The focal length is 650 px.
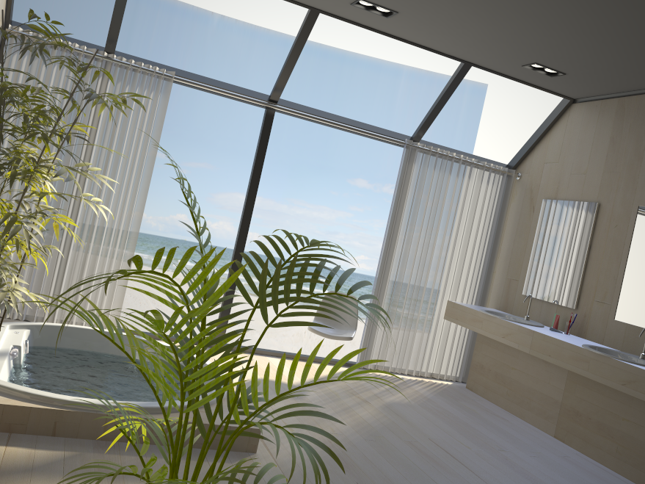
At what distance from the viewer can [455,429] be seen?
15.2 ft

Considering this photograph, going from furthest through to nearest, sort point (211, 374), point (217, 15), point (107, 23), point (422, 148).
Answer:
point (217, 15) > point (107, 23) > point (422, 148) > point (211, 374)

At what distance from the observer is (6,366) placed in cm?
348

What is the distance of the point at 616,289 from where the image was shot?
16.0ft

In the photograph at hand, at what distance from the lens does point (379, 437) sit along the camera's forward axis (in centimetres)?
405

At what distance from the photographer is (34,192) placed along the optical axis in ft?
7.88

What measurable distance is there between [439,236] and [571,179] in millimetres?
1232

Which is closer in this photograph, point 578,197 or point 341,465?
point 341,465

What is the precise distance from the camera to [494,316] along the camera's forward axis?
5.29 metres

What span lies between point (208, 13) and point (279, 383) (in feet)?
48.7

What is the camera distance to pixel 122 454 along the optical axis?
295cm

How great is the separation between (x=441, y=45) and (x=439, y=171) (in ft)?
4.13

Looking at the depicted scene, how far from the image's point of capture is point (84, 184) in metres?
4.83

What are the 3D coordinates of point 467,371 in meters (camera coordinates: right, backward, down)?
(1.37, -6.22, 1.23)

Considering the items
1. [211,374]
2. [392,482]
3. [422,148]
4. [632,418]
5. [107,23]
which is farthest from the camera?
[107,23]

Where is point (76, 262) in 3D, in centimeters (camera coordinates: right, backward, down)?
(-184, -488, 15)

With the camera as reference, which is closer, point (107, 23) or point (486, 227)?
point (486, 227)

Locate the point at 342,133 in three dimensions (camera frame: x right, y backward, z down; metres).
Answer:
(0.49, -16.02, -2.70)

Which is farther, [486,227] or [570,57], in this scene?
[486,227]

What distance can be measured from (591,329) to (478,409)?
111 centimetres

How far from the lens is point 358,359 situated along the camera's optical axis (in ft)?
18.9

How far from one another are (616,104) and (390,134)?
1868 mm

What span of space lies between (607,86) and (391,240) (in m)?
2.17
